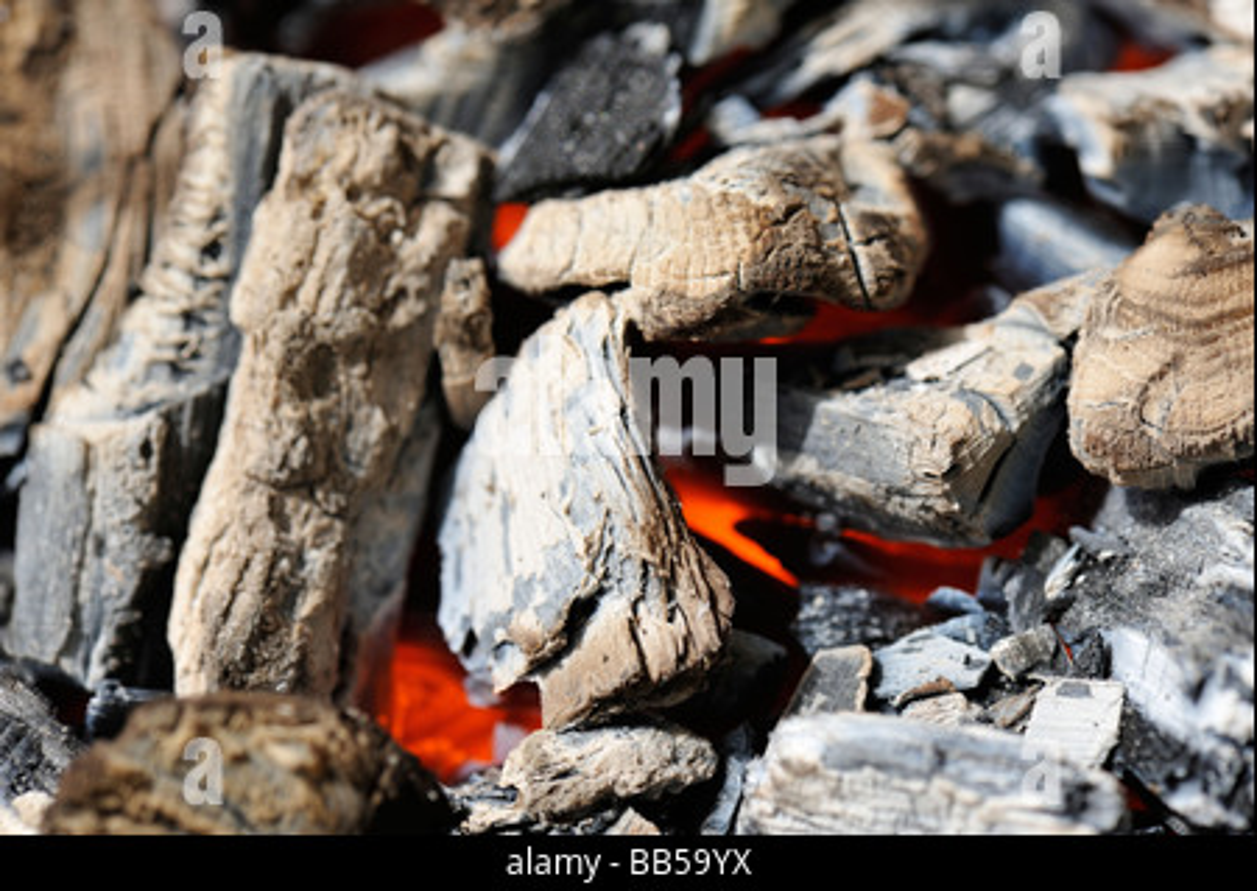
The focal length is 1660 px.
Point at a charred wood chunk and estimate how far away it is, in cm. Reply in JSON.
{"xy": [317, 389], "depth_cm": 25.2}
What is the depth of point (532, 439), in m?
0.244
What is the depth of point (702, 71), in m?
0.291
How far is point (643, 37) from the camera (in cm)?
28.0
